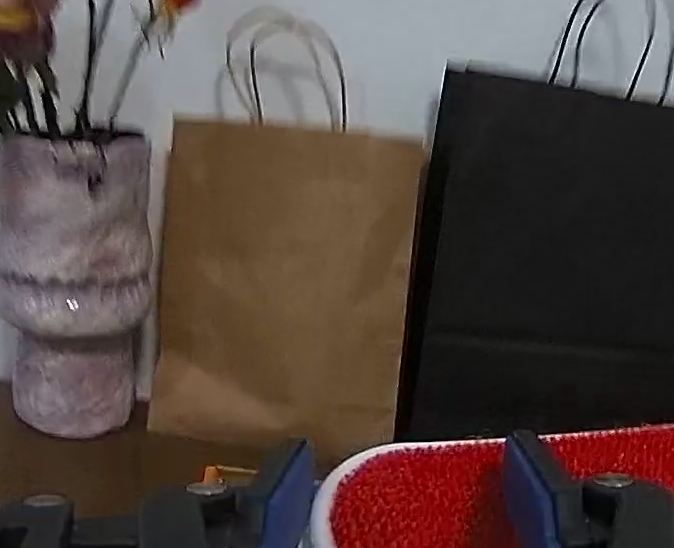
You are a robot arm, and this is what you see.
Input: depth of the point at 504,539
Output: Approx. 5.7 in.
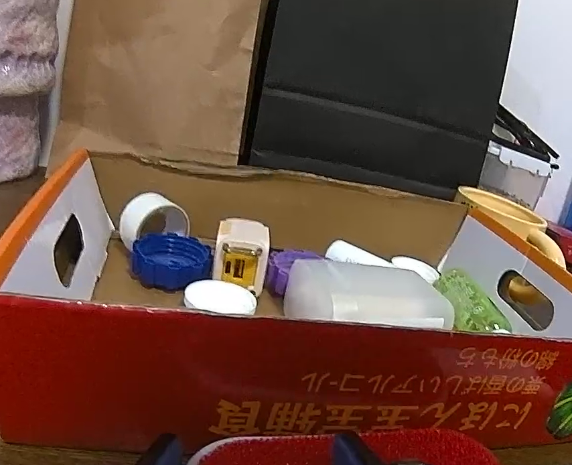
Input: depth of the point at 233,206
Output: Approx. 15.4 in.
